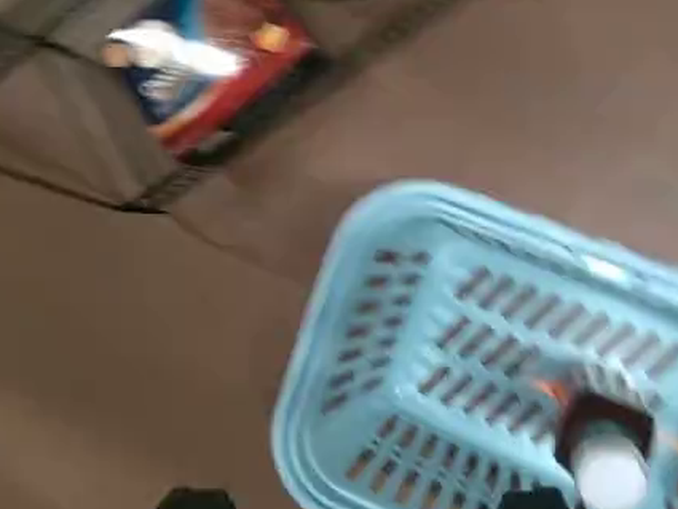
### Verify: the spot at pixel [632, 453] has smaller depth from the camera than the spot at pixel [275, 139]. Answer yes or no.
Yes

### Please tell me the depth of the spot at pixel [595, 254] as seen from the camera.
The camera is 34.3cm from the spot at pixel [595, 254].

### Please tell me the depth of the spot at pixel [493, 78] as seen from the camera.
The camera is 52.5cm from the spot at pixel [493, 78].

### Using depth, how far is the spot at pixel [471, 15] from the spot at pixel [595, 254]?
About 27.6cm apart.

### whats closer to the camera the spot at pixel [106, 93] or the spot at pixel [415, 179]
Pretty sure it's the spot at pixel [415, 179].

### How far would I have to move to get from the spot at pixel [493, 78] to the spot at pixel [415, 179] in a straight line?
They're about 10.7cm apart.

### I want to know how far the spot at pixel [106, 93] is from the spot at pixel [275, 139].
Close to 18.4cm.

